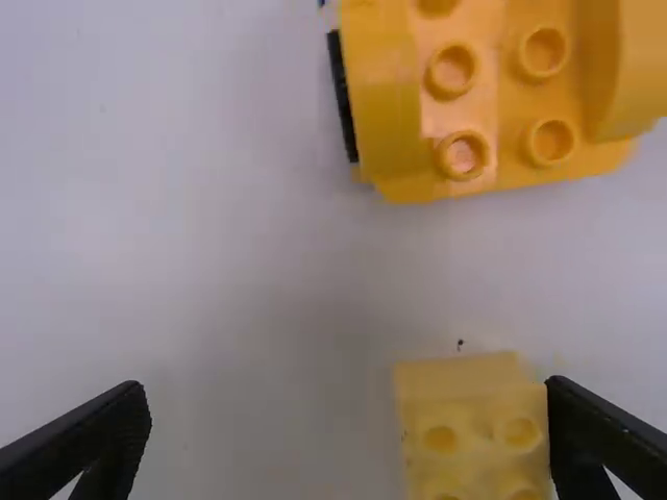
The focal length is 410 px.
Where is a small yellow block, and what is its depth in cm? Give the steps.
Position in the image: (474, 400)
Endpoints: (401, 433), (548, 424)
Size in pixels = √((548 − 401)² + (433 − 424)²) = 147 px
True size ≈ 3.0 cm
Depth = focal length × true size / size in pixels = 410 × 3.0 / 147 = 8.4 cm
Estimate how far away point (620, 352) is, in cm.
10.2
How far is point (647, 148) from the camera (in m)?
0.09
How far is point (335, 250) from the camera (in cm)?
10.2
